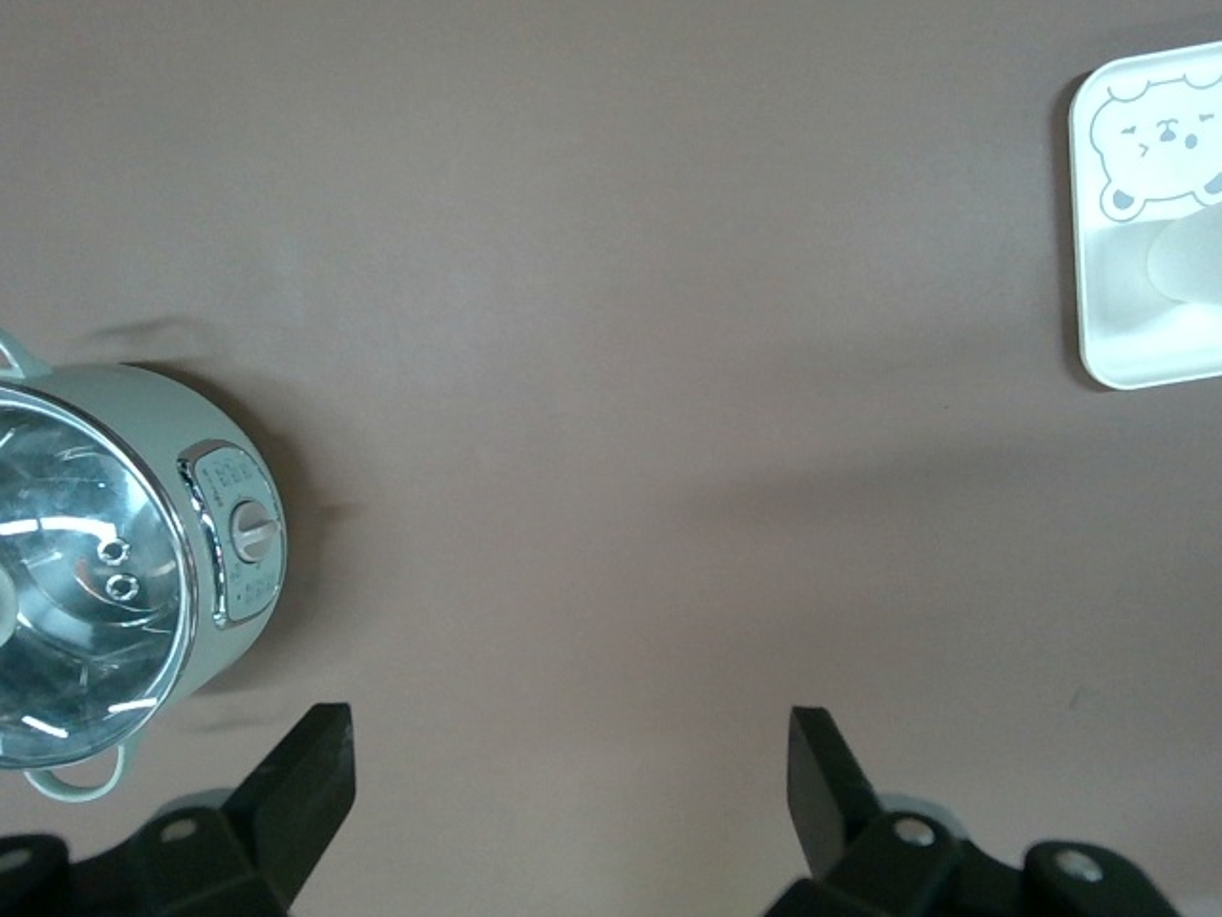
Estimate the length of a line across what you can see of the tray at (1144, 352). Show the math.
True span ≈ 22.2 cm
Opposite edges: (1144, 56), (1144, 386)
Apparent span = 386 − 56 = 330 px
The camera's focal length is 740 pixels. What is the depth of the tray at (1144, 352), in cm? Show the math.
Distance = focal length × true span / apparent span = 740 × 22.2 / 330 = 49.8 cm
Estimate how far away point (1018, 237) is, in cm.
52.0
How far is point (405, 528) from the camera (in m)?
0.566
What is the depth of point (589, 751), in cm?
59.3
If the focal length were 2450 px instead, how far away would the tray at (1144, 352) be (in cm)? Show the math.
Distance = focal length × true span / apparent span = 2450 × 22.2 / 330 = 164.8 cm
